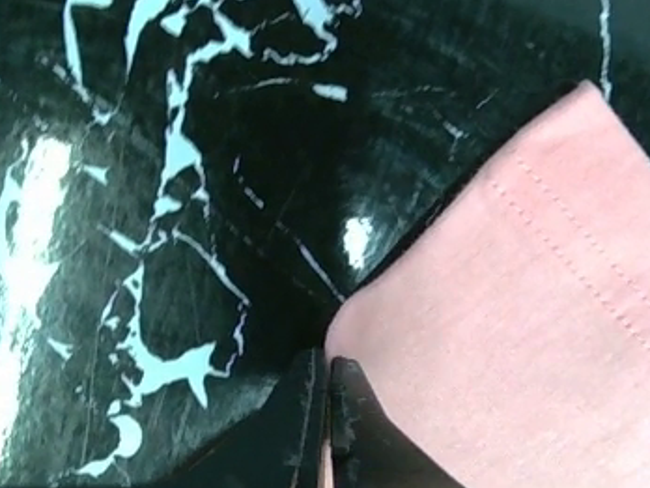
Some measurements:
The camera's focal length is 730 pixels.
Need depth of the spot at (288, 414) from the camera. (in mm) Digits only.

107

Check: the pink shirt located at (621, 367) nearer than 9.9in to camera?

yes

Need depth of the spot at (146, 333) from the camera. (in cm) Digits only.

14.7

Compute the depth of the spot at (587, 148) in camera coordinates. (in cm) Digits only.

14.6

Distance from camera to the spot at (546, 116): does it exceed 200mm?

no

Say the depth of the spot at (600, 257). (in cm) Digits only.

15.2

